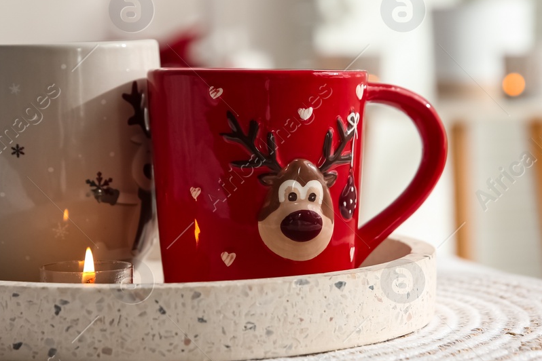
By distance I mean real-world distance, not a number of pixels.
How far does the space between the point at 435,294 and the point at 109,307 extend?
20 cm

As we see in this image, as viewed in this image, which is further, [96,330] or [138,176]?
[138,176]

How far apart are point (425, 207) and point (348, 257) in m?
1.93

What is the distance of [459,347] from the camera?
46 cm

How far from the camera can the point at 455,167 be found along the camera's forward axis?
2151 mm

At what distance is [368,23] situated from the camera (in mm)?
2412

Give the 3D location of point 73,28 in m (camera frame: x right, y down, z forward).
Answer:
(-0.49, -0.38, 2.24)

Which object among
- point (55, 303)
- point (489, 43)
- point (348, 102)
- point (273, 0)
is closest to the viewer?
point (55, 303)

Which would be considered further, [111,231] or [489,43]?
[489,43]

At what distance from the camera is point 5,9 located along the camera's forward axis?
2161 mm

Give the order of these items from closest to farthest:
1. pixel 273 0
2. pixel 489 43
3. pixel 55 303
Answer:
pixel 55 303, pixel 489 43, pixel 273 0

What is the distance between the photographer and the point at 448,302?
1.89 ft

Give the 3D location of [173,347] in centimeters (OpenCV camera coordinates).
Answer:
(-5, 8, 44)

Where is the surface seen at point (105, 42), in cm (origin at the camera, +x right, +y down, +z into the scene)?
(-10, -9, 55)

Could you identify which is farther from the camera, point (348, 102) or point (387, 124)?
point (387, 124)

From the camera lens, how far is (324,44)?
2391 mm

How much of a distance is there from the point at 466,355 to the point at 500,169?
2238 millimetres

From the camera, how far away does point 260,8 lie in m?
2.44

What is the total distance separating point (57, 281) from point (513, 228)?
7.57 ft

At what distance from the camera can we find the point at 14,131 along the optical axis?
529 millimetres

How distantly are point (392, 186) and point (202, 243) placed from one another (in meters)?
1.98

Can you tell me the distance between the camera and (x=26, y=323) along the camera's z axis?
442 millimetres

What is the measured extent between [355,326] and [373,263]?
141 mm
